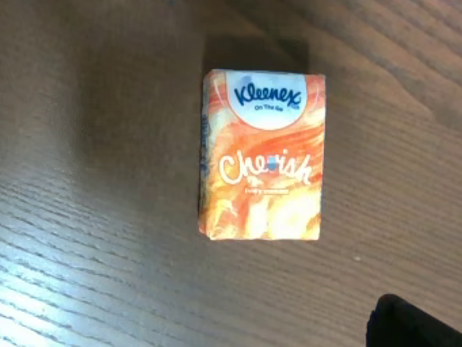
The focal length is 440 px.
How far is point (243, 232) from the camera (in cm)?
19.1
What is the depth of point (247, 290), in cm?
22.3
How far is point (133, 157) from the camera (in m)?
0.21
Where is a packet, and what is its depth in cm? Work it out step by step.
Pixel: (263, 107)
Edges: (259, 239), (265, 72)
Size in pixels = √((265 − 259)² + (239 − 72)²) = 167 px
Physical size ≈ 7.2 cm
Distance = focal length × physical size ÷ size in pixels = 440 × 7.2 ÷ 167 = 19.0 cm
